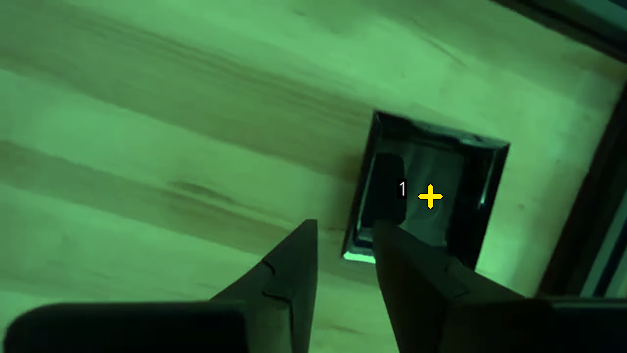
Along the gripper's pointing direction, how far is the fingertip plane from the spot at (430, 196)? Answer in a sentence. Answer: The approach-axis offset between the TCP and the spot at (430, 196) is 35 millimetres.
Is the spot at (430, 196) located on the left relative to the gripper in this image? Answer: nope
